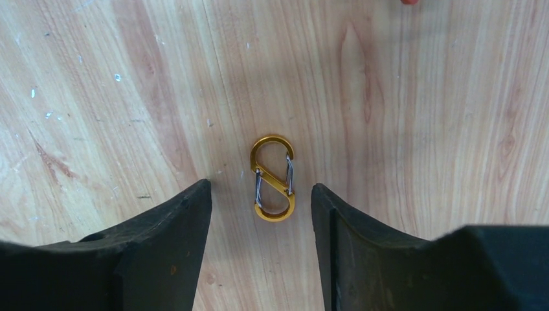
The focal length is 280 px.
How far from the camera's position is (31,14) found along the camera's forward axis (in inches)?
4.46

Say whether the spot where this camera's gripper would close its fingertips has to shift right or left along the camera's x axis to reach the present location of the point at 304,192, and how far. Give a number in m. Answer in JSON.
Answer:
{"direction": "right", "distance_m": 0.024}

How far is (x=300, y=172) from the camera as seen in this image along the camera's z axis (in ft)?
0.495

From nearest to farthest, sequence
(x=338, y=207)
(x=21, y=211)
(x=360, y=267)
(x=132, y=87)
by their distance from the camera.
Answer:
(x=360, y=267) → (x=338, y=207) → (x=132, y=87) → (x=21, y=211)

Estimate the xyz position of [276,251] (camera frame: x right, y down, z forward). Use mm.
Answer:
(3, 61, 174)

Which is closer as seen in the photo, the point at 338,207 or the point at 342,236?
the point at 342,236

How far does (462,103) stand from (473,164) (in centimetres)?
3.9

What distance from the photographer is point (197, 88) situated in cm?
12.9

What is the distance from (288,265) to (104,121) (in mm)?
135

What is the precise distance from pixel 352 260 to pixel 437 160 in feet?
0.360

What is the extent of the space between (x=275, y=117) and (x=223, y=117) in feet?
0.083

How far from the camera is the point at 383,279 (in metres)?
0.055

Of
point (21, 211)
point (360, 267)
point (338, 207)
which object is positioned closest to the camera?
point (360, 267)

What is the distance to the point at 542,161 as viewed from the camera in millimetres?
155

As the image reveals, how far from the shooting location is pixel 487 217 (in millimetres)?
171

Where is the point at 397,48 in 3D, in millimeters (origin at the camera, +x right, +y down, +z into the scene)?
(57, -48, 126)

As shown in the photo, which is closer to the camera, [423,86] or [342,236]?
[342,236]

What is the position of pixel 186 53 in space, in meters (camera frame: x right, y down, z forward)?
(-0.038, -0.045, 0.123)

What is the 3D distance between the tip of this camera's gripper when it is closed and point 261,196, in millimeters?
9

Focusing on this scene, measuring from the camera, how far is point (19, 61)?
0.121 meters

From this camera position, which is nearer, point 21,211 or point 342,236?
point 342,236

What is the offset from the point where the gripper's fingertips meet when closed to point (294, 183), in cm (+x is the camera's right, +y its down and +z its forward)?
(1.9, -0.2, 0.4)

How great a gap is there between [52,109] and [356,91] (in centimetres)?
14.5

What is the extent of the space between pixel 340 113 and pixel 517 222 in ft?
0.465

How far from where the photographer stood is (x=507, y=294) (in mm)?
30

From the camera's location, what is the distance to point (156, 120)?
0.135 meters

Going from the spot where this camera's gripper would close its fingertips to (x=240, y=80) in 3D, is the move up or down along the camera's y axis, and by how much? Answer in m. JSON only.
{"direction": "up", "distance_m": 0.052}
